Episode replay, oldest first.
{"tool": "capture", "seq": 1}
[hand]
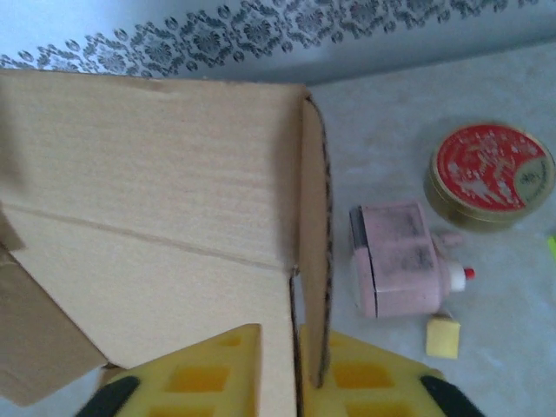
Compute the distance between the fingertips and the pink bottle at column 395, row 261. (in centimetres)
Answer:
18.6
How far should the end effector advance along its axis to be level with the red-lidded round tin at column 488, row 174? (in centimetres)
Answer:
20.8
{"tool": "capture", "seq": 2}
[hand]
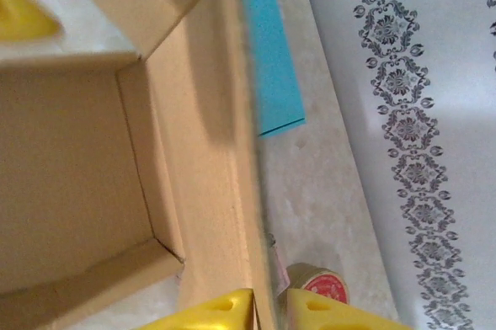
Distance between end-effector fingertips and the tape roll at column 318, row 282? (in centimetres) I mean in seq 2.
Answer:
27.8
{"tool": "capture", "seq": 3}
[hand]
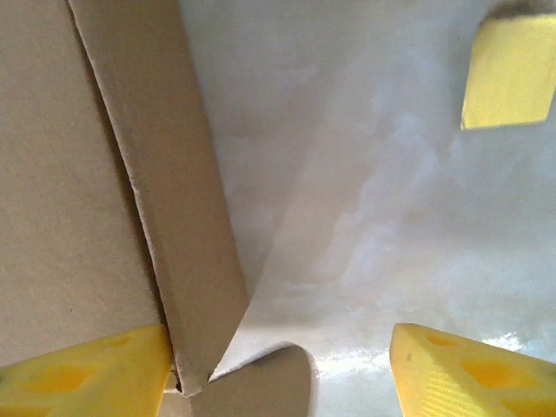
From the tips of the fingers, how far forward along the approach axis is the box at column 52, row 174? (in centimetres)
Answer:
1.5
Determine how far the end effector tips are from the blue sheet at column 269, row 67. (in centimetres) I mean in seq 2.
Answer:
26.3
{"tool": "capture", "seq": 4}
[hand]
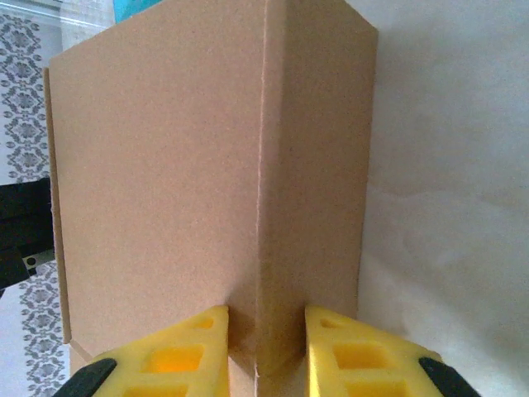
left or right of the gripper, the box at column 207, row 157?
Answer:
left
